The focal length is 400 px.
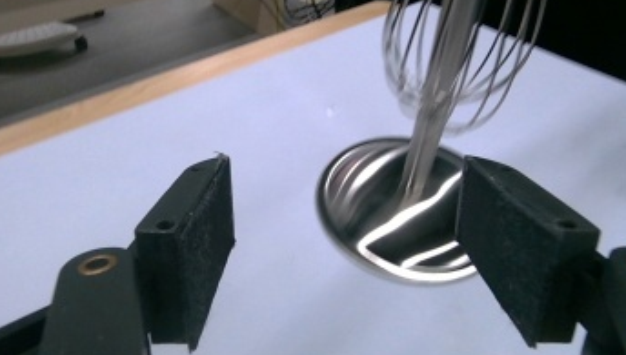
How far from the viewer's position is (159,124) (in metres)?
0.370

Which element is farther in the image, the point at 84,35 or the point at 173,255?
the point at 84,35

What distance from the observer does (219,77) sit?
42.9cm

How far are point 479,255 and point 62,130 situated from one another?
41.7 centimetres

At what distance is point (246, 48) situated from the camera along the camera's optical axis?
50.8cm

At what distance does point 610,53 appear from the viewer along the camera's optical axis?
795 mm

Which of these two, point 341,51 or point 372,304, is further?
point 341,51

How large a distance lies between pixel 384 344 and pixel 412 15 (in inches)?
19.00

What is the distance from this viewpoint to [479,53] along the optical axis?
47.3 centimetres

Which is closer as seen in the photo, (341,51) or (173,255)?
(173,255)

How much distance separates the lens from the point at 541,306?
0.073 meters

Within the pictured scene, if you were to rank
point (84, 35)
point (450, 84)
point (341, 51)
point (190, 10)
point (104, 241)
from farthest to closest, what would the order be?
1. point (190, 10)
2. point (84, 35)
3. point (341, 51)
4. point (104, 241)
5. point (450, 84)

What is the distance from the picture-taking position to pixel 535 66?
1.504 feet

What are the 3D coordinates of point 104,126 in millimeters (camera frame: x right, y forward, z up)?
(-198, 367, 49)

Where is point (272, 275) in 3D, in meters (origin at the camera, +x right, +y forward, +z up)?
(-0.027, 0.263, -0.065)

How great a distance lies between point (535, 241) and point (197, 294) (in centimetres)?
6.4

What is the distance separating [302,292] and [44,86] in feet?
5.279

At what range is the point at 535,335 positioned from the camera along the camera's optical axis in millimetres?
75

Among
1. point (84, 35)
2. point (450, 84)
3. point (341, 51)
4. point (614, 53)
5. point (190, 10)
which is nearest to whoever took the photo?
point (450, 84)

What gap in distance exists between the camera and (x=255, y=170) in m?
0.331

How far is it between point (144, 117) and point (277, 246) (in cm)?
20.1

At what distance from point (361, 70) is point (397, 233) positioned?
0.231 m

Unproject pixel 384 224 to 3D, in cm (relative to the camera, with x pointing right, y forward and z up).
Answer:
(5.1, 28.6, -3.4)
